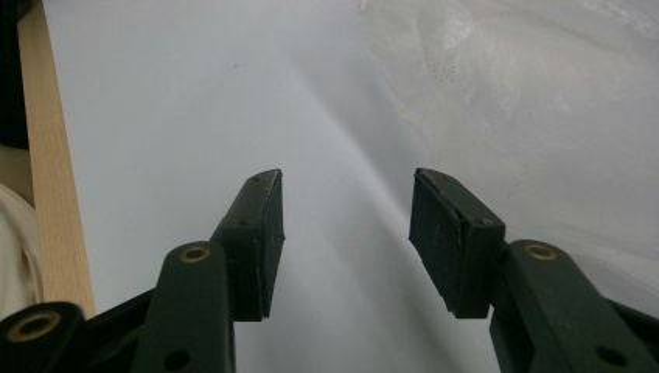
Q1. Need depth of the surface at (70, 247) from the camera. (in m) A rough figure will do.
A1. 0.16 m

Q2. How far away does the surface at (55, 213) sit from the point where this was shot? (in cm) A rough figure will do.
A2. 17 cm

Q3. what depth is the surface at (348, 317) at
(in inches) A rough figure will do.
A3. 5 in

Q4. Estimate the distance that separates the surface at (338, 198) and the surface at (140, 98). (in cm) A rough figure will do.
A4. 14 cm

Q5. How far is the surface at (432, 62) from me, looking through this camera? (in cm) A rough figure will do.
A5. 17 cm

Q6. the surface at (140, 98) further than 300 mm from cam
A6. no

